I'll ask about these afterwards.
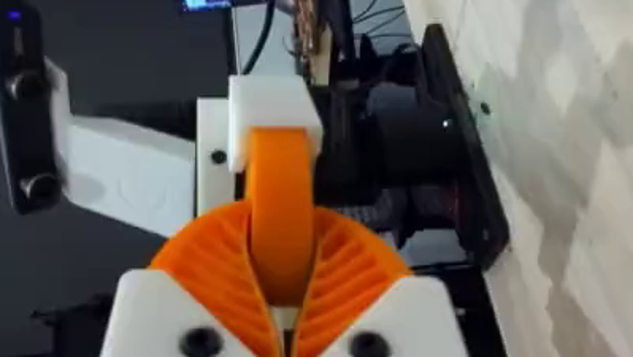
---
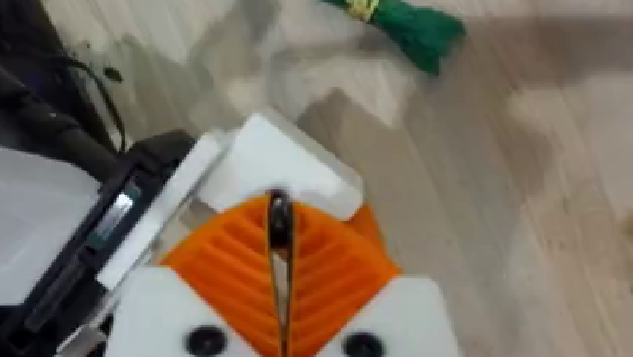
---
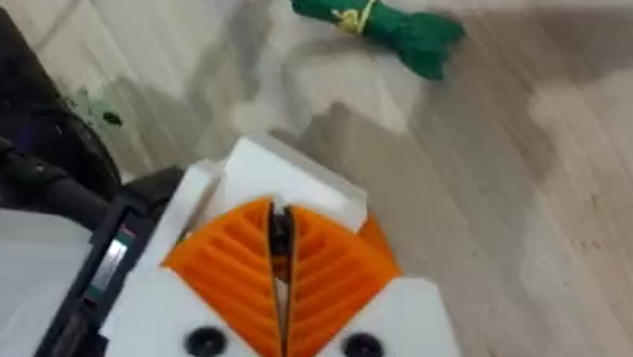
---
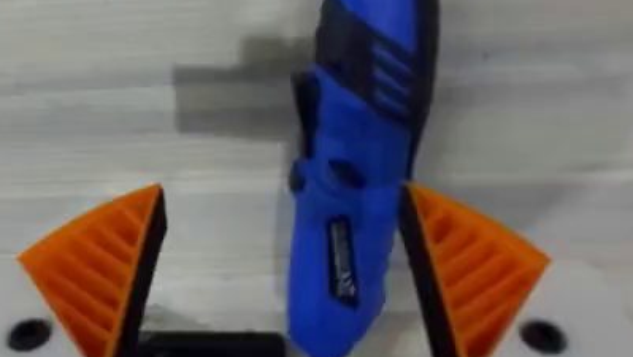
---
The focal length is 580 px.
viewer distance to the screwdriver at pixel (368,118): 22.7cm
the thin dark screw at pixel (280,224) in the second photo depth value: 18.0cm
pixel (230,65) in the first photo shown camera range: 196.1cm
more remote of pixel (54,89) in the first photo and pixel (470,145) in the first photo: Pixel (470,145) in the first photo
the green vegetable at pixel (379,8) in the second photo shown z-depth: 34.3cm
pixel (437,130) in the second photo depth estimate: 37.5cm
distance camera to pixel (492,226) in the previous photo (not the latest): 36.4cm
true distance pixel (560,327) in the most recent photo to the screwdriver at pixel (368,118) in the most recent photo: 12.9cm
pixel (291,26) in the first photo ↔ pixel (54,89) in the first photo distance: 171.0cm
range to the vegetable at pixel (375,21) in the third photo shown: 33.0cm
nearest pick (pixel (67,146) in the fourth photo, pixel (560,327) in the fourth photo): Pixel (560,327) in the fourth photo
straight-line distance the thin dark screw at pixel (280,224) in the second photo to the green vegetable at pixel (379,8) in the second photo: 20.4cm
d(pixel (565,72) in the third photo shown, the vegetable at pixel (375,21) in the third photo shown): 11.0cm
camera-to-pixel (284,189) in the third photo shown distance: 21.2cm
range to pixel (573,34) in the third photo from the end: 35.0cm
